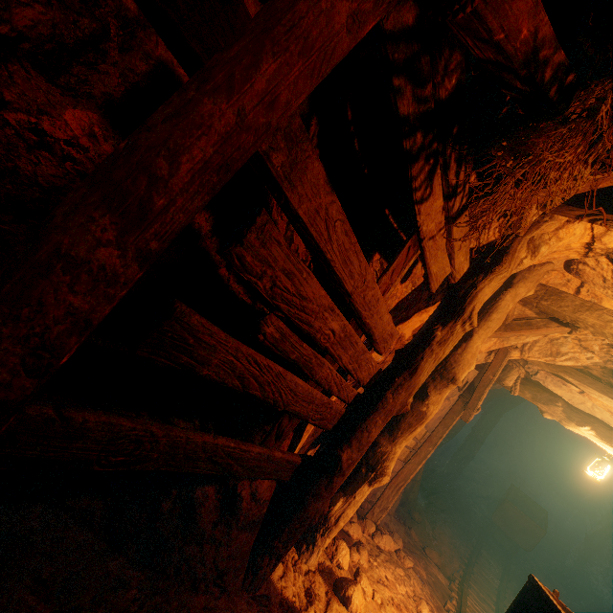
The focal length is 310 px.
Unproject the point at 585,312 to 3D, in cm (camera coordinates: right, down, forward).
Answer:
(329, 7, 361)

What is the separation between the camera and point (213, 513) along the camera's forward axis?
2.19 metres

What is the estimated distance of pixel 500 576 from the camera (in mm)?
7699

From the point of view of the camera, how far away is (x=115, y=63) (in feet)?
3.31

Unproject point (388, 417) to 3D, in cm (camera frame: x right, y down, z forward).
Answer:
(73, 98, 272)

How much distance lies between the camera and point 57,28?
91 centimetres

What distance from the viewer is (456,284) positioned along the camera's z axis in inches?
114

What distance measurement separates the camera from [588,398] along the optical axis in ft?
19.0

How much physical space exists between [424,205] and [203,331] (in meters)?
1.51

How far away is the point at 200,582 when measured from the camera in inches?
83.3

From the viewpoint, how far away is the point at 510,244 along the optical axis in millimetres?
2889

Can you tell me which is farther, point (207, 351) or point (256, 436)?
point (256, 436)

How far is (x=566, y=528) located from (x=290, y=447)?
16249 mm

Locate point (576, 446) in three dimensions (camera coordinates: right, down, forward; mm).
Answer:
(11353, 5909, 12906)

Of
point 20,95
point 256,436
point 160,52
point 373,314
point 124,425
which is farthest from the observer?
point 256,436

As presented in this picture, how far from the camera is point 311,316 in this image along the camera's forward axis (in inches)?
68.3

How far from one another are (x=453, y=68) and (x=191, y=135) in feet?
4.70

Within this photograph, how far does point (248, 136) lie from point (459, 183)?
5.67 ft

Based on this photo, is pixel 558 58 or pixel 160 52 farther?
pixel 558 58

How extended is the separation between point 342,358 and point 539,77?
181 centimetres

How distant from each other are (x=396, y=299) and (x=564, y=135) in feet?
5.11

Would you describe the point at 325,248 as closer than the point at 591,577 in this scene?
Yes

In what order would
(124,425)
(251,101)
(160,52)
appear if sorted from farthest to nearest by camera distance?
1. (124,425)
2. (160,52)
3. (251,101)
